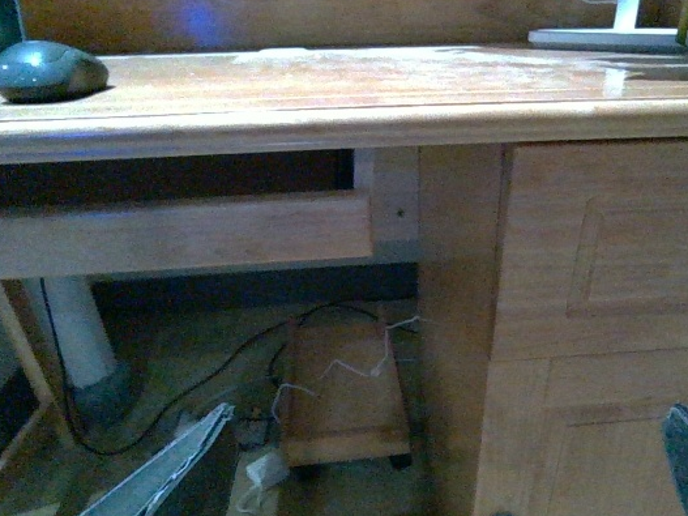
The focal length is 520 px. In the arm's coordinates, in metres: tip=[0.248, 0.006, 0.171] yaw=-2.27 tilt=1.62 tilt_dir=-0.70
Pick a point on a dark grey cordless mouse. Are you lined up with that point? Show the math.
Dark grey cordless mouse: pixel (35, 72)
Spot straight below the gripper: (444, 424)
Error right in the image ≈ -0.273 m
Error up in the image ≈ 0.326 m
Image right, in the arm's axes = (cos(yaw), sin(yaw)) = (cos(-2.27), sin(-2.27)) = (-0.644, -0.765)
Image up, in the arm's axes = (-sin(yaw), cos(yaw)) = (0.765, -0.644)
Move = error right * image right + error up * image up = -0.273 * (-0.644, -0.765) + 0.326 * (0.765, -0.644) = (0.425, -0.001) m
Target = tip + move = (0.248, 0.006) + (0.425, -0.001) = (0.673, 0.005) m
Distance to move = sqrt(0.425^2 + (-0.001)^2) = 0.425 m
Lined up (within 0.02 m)? 0.425 >= 0.02, so no
